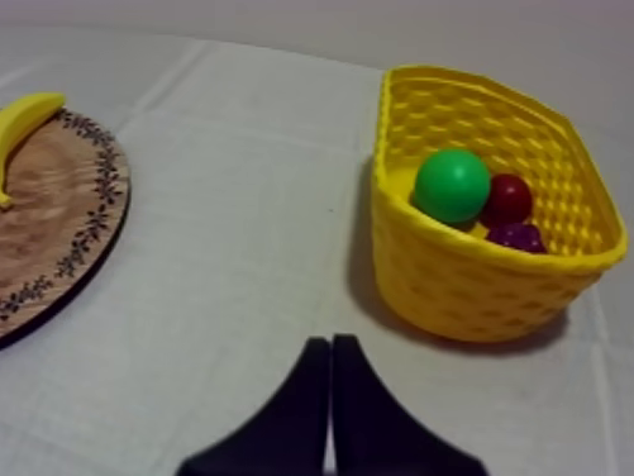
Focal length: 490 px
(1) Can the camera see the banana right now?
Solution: Yep.
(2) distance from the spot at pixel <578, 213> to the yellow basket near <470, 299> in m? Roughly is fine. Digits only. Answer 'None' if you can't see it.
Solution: 0.14
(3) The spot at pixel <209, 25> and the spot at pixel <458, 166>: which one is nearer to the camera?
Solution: spot at pixel <458, 166>
